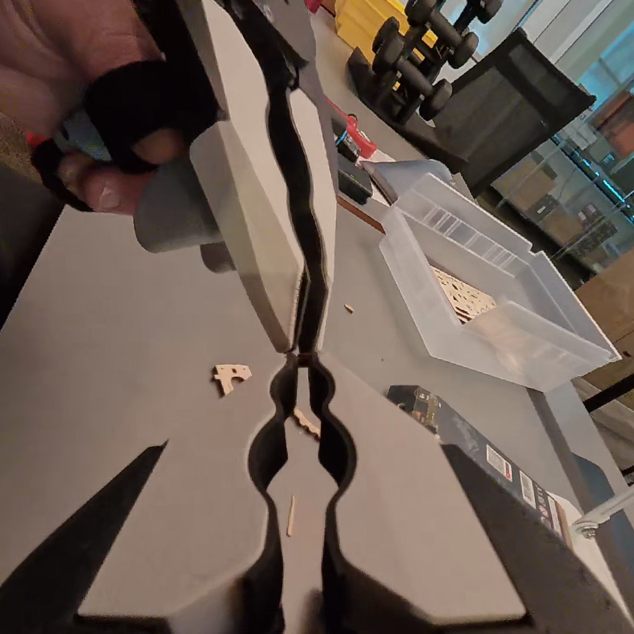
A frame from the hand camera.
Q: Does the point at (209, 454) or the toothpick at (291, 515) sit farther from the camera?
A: The toothpick at (291, 515), I'd say.
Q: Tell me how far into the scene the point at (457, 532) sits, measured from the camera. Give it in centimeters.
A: Estimated at 7.1 centimeters.
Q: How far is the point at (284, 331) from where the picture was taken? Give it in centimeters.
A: It's about 14.4 centimeters away.
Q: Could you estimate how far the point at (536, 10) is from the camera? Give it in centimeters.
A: Close to 478.5 centimeters.
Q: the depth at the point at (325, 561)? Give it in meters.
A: 0.236 meters, roughly.
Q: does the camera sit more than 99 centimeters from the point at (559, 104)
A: yes
